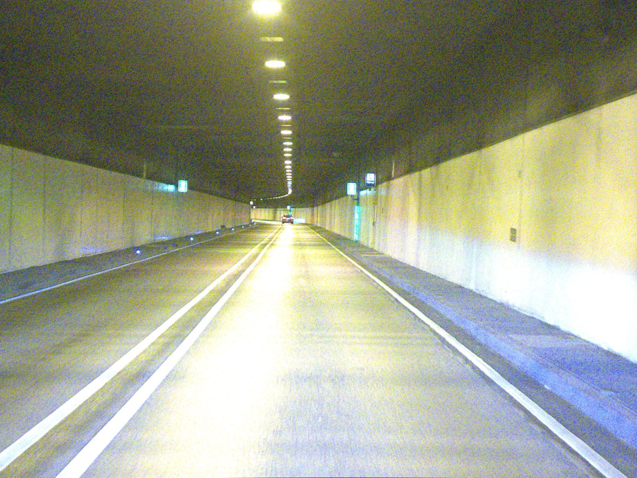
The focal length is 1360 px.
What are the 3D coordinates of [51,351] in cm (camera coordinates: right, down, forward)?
(-292, 123, 1500)

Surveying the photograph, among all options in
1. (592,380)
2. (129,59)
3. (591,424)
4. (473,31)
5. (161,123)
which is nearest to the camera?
(591,424)

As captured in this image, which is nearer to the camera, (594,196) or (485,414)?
(485,414)

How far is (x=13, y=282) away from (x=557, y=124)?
1207cm

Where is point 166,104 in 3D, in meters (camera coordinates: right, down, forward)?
(-4.84, -4.25, 43.38)

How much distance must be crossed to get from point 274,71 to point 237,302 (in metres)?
11.1

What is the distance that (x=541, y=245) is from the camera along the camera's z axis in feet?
63.0

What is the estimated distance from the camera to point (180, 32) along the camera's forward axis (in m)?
25.9

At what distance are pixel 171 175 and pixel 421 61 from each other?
33.5m

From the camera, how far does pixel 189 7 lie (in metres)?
22.6

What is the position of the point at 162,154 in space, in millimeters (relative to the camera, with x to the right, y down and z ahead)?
(-6628, -3578, 58119)

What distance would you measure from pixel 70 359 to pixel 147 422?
455 cm

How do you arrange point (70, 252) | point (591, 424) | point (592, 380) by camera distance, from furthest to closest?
point (70, 252) > point (592, 380) > point (591, 424)

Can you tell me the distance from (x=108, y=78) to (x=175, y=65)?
13.3 feet

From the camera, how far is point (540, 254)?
63.3 feet

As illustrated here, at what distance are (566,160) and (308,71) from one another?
14.6 meters

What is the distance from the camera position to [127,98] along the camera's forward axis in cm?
4124

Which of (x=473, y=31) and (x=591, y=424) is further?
(x=473, y=31)

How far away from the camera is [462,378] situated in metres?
12.8

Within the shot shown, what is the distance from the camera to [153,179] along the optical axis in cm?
5505

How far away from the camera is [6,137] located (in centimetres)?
2800

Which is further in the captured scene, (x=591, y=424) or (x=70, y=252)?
(x=70, y=252)

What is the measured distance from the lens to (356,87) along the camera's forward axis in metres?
37.0
